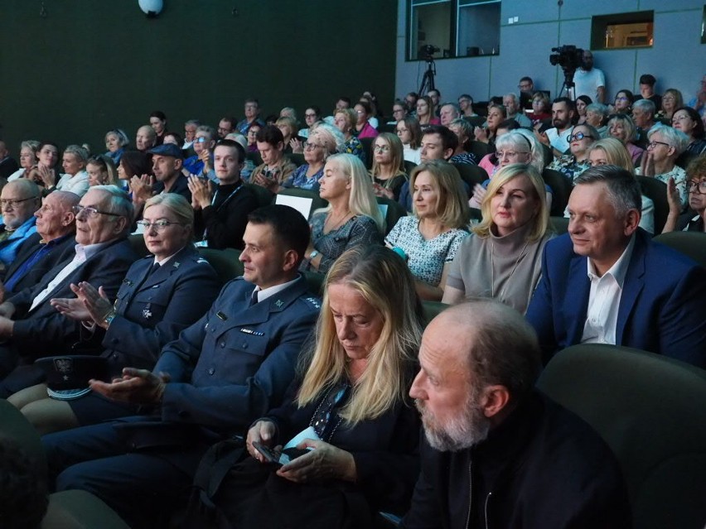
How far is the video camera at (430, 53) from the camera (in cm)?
1271.9
